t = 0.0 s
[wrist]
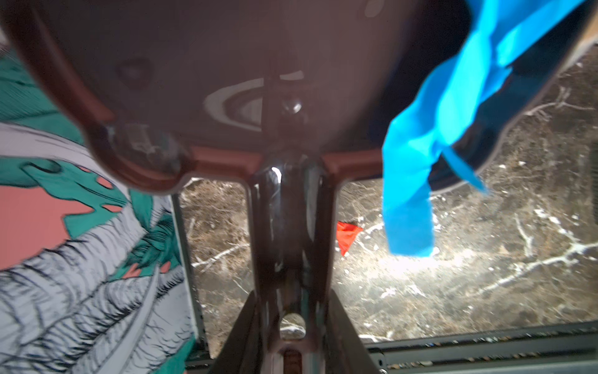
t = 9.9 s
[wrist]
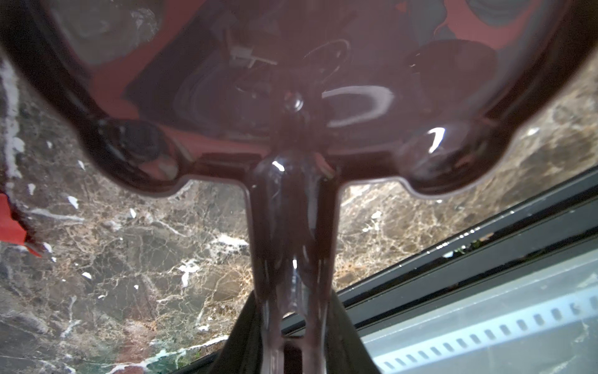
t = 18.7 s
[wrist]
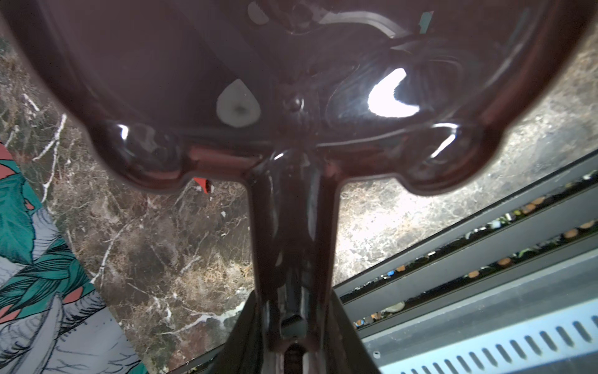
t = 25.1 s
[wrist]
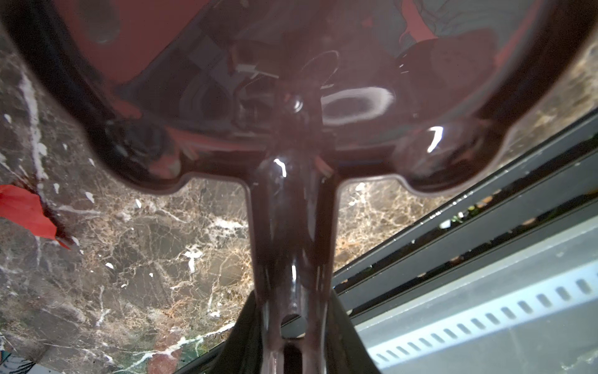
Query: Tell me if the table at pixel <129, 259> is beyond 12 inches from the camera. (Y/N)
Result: N
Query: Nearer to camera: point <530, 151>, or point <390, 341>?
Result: Point <530, 151>
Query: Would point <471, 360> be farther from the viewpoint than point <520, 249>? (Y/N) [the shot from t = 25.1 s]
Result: Y
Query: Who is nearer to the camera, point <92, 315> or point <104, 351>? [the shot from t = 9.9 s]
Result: Point <92, 315>
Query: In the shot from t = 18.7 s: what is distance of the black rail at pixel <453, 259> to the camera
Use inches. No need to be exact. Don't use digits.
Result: Seven inches
